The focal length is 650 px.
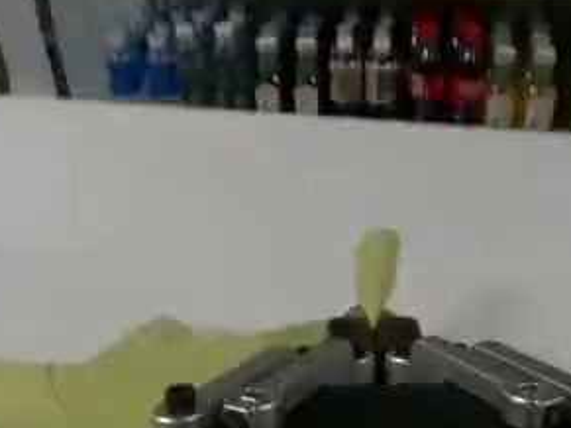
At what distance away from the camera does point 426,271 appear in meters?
0.31

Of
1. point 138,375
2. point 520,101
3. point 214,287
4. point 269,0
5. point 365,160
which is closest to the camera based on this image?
point 138,375

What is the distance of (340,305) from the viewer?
0.29 meters

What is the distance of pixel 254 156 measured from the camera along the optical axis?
40.9 centimetres

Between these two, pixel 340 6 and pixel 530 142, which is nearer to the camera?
pixel 530 142

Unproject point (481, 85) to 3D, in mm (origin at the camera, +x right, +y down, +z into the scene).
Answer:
(348, -228, 1115)

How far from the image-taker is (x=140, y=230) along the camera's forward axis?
35.3 cm

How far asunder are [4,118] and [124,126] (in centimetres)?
8.9

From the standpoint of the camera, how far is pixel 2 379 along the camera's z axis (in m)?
0.28

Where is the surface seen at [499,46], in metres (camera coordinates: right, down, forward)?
(0.377, -0.296, 1.102)

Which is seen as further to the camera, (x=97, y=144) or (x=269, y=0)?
(x=269, y=0)

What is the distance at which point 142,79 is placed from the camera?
1262 millimetres

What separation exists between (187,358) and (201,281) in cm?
5.2

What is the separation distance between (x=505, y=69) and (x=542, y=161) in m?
0.78

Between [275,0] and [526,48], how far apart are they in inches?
19.88

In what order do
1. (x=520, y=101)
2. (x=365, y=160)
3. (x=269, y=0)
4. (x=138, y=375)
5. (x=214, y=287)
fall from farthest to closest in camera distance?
1. (x=269, y=0)
2. (x=520, y=101)
3. (x=365, y=160)
4. (x=214, y=287)
5. (x=138, y=375)

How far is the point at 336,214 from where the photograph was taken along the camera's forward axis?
0.35m

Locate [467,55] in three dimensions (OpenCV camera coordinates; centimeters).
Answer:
(31.9, -27.6, 110.1)

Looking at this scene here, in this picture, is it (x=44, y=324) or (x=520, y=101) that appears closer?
(x=44, y=324)

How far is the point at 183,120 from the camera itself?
45.2 cm

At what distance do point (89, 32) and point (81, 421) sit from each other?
1251 millimetres

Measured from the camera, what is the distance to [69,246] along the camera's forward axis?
34.7cm

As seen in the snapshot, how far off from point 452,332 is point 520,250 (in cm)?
7.1
